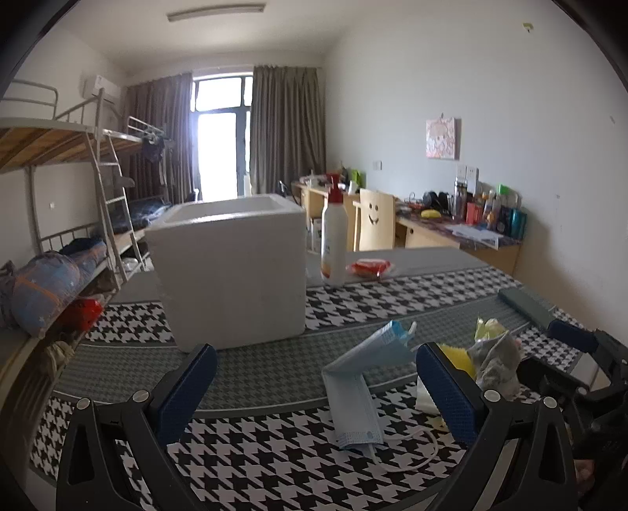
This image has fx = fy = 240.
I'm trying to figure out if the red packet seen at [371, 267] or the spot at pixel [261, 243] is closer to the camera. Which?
The spot at pixel [261, 243].
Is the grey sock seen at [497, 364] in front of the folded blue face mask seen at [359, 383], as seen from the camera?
Yes.
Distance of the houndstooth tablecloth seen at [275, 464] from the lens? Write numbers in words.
One hundred forty-three millimetres.
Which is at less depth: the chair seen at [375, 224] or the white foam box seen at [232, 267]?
The white foam box.
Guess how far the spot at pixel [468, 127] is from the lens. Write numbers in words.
One thousand fifteen millimetres.
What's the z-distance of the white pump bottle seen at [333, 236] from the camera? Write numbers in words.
Three hundred eighty-seven millimetres.
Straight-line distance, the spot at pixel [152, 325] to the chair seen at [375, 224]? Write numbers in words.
One thousand one hundred thirty-eight millimetres.
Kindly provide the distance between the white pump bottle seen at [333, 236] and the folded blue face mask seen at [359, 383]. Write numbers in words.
Two hundred thirty-eight millimetres.
